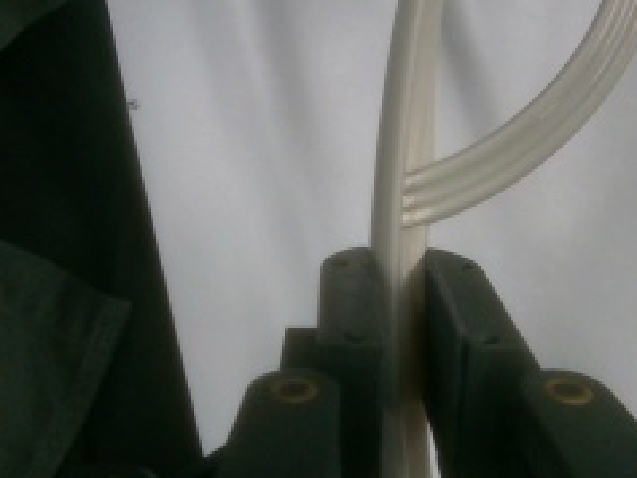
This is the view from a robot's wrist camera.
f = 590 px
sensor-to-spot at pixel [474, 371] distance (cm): 7
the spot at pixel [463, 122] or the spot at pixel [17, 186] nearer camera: spot at pixel [463, 122]
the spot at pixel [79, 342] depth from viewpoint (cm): 24
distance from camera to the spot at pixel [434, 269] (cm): 9
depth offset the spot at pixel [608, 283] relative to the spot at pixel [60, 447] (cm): -6
